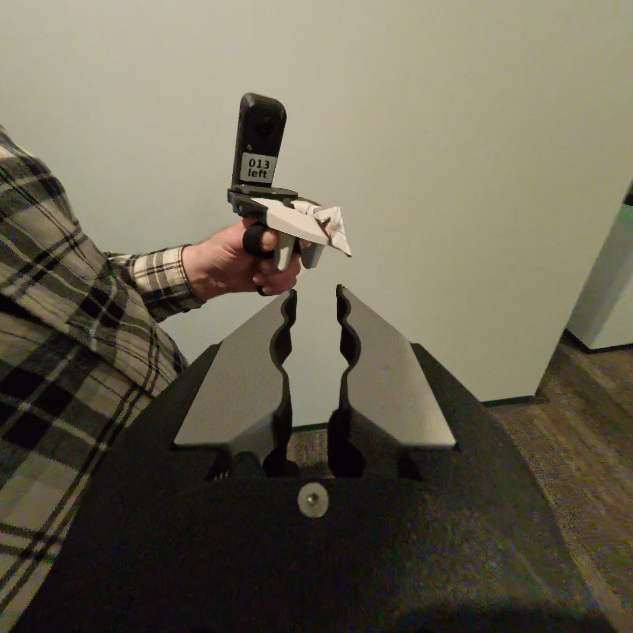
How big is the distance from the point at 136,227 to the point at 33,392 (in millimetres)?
724

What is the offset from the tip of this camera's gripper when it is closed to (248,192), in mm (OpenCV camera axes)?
(-69, -110, 115)

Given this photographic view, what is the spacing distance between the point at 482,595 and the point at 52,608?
0.065 metres

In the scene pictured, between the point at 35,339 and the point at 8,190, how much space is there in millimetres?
96

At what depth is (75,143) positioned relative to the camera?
61.4cm

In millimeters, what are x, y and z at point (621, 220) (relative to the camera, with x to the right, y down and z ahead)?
(1255, -397, 1094)

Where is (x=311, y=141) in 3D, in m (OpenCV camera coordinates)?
(-0.012, -0.406, 0.617)

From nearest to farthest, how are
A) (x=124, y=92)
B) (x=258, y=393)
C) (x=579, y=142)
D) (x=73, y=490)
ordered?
(x=258, y=393), (x=73, y=490), (x=124, y=92), (x=579, y=142)

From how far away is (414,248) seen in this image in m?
0.775

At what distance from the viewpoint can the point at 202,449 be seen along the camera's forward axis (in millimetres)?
62

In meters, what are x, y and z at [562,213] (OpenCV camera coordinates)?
(0.664, -0.278, 0.717)

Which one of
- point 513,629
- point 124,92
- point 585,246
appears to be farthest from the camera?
point 585,246

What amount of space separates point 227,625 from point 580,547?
1.383m

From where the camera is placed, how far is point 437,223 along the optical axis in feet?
2.401

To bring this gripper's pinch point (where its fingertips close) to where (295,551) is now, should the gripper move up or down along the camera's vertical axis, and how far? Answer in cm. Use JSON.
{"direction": "down", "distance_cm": 5.3}

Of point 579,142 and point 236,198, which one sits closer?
point 236,198

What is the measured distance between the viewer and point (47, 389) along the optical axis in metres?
0.163

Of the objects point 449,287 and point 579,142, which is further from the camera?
point 449,287

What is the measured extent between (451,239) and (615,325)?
1175 millimetres

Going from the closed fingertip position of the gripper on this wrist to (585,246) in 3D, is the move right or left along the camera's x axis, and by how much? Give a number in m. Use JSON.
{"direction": "right", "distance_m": 0.783}

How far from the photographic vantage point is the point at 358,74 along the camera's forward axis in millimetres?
547

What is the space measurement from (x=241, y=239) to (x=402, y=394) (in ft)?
0.813

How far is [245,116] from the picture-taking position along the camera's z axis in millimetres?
252

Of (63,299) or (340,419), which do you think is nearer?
(340,419)

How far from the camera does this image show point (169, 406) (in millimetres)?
71

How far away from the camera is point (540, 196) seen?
691 mm

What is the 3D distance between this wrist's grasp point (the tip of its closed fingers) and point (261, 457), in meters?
0.098
